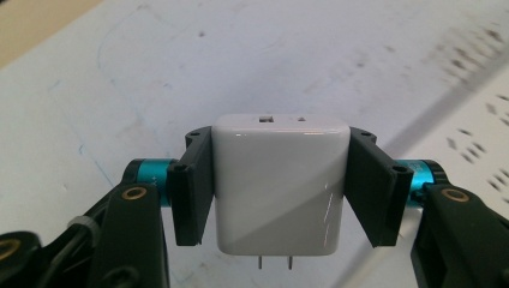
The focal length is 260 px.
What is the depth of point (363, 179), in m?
0.09
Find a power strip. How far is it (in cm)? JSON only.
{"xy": [465, 143], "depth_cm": 19.0}
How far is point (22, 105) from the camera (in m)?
0.24
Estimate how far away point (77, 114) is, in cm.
23.4
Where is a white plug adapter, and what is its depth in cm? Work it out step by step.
Position in the image: (281, 153)
Edge pixels: (216, 184), (342, 184)
Size in the image = 342 - 216 = 126 px
Actual size ~ 5.0 cm
Depth = focal length * actual size / size in the image = 260 * 5.0 / 126 = 10.3 cm
